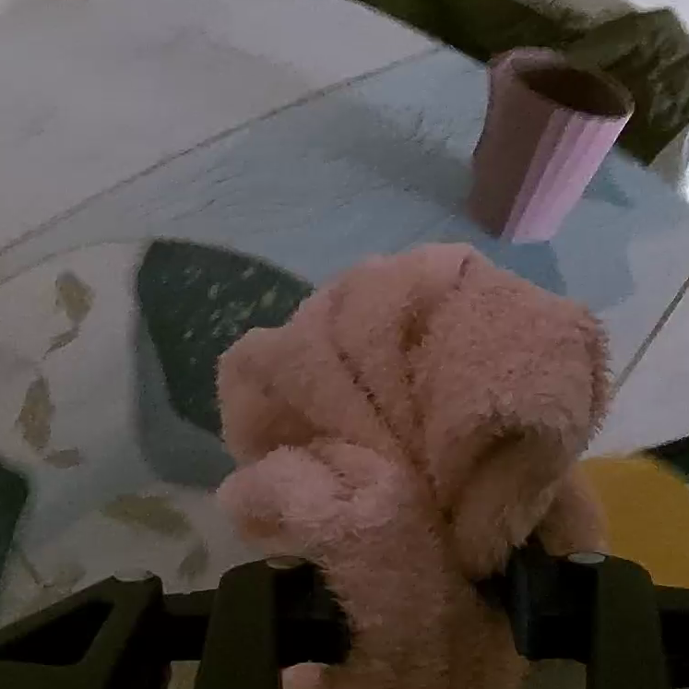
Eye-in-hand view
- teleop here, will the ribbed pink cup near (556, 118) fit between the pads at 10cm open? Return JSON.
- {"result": true}
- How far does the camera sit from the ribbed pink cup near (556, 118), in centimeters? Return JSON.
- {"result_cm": 34.5}
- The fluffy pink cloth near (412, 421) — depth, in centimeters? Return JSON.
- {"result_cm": 12.4}
